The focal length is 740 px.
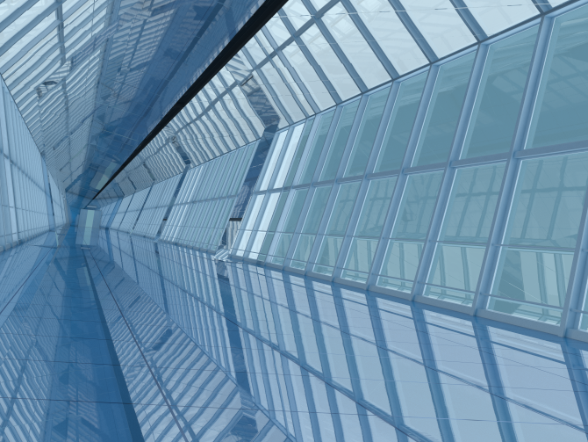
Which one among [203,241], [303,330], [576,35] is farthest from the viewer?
[576,35]

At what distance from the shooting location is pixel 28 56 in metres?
16.8

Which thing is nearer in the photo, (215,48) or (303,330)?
(303,330)

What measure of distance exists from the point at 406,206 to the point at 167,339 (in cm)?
2989

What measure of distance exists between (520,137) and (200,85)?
7.07 metres

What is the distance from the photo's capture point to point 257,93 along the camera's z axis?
1714cm

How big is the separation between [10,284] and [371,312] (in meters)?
4.34

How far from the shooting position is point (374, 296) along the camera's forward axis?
13302 millimetres

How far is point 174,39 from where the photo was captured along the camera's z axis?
12000mm

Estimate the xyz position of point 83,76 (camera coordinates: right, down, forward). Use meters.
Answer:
(-4.98, -3.26, 17.35)

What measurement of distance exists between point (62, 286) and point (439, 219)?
6.54 metres

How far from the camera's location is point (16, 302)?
23.9 ft

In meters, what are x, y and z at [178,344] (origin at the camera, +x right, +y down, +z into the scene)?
(-0.81, 0.82, 5.71)

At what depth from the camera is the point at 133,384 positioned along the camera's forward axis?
4.20 m

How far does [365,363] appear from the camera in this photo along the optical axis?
576cm

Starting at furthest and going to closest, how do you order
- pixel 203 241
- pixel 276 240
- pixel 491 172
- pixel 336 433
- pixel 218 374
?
pixel 491 172
pixel 203 241
pixel 276 240
pixel 218 374
pixel 336 433

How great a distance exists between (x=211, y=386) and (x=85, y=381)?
0.65 m

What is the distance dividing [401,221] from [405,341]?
2788cm

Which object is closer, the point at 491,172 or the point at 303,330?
the point at 303,330

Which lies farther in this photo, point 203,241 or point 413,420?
point 203,241

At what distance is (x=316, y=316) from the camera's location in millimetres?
8804

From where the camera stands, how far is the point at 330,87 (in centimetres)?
1747

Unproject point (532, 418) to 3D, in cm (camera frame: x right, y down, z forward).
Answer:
(121, 94, 442)
